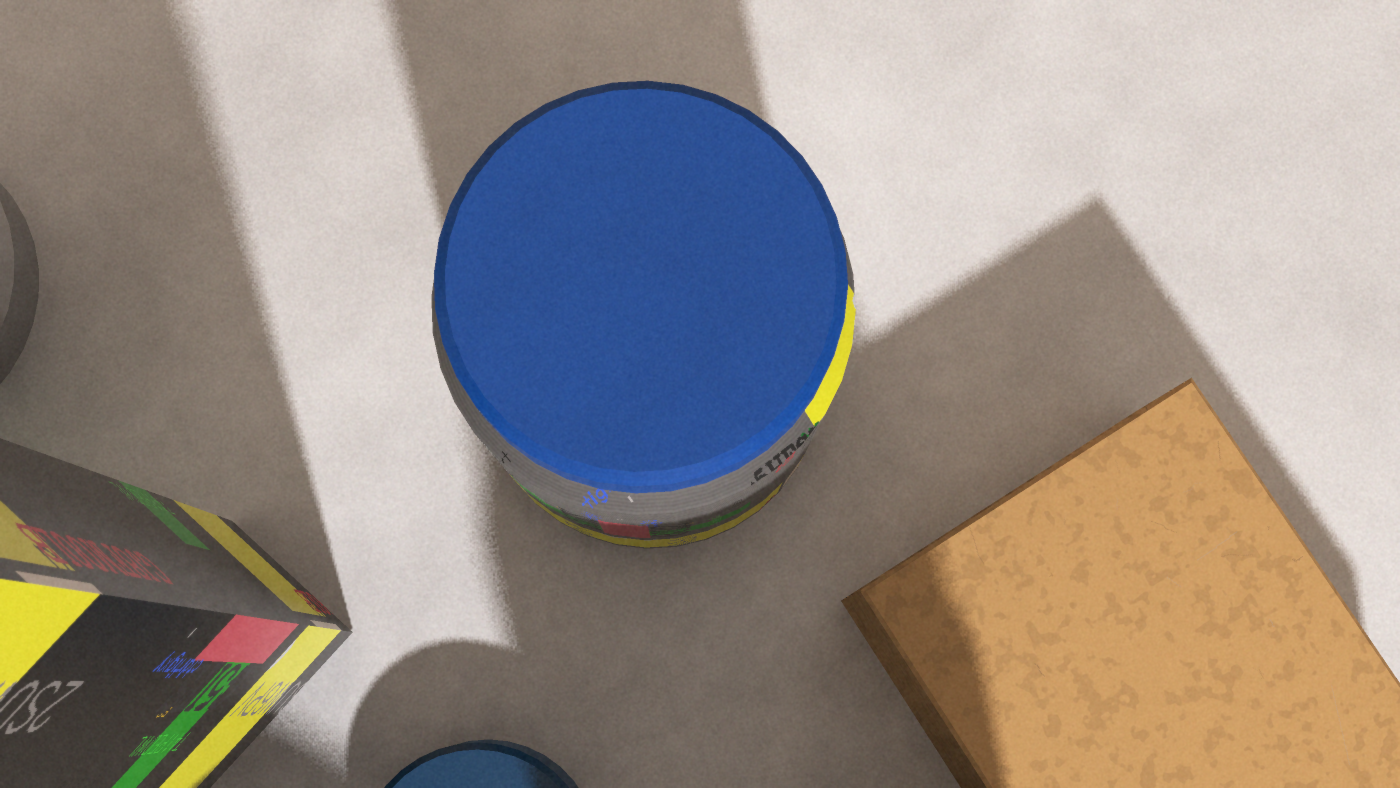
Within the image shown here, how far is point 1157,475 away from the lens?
0.344 m

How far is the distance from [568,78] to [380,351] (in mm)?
72

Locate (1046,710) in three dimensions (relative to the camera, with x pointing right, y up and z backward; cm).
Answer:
(6.3, -5.8, -33.7)

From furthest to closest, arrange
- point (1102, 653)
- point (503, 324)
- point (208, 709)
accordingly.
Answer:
point (1102, 653) > point (208, 709) > point (503, 324)

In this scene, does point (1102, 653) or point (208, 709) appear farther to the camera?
point (1102, 653)

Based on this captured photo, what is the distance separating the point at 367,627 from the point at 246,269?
0.081 m

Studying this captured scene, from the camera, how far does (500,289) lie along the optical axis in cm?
28.9

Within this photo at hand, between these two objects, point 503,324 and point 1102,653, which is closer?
point 503,324

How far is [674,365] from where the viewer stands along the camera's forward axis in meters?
0.287

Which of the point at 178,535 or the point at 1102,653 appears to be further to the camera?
the point at 1102,653

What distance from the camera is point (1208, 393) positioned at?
39.2cm

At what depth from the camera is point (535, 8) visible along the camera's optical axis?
404 millimetres

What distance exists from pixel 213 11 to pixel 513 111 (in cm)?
7.0

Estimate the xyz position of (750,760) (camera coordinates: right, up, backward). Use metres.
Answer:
(0.010, -0.075, -0.379)

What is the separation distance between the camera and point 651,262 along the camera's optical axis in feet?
0.950

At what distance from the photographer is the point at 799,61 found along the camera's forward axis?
402mm

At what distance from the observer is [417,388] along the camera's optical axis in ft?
1.282

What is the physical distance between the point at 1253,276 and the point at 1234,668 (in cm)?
9.7

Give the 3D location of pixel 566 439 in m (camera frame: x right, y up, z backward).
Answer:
(-0.021, -0.007, -0.285)

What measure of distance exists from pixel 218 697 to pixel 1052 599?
0.493 feet

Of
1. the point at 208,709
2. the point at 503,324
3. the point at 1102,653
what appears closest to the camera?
the point at 503,324

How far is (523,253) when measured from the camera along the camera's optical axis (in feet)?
0.950
